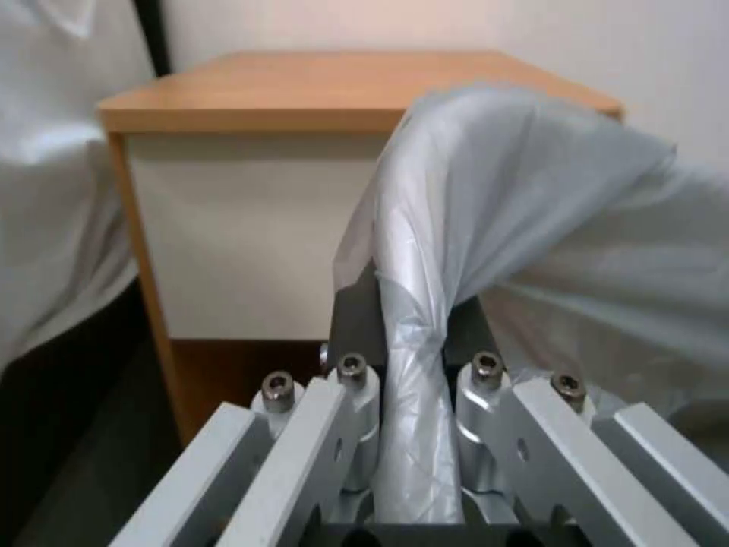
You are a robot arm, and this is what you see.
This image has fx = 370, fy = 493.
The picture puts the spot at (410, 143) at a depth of 0.118 m.
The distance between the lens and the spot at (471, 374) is 0.097 m.
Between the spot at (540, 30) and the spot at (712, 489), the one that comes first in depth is the spot at (712, 489).
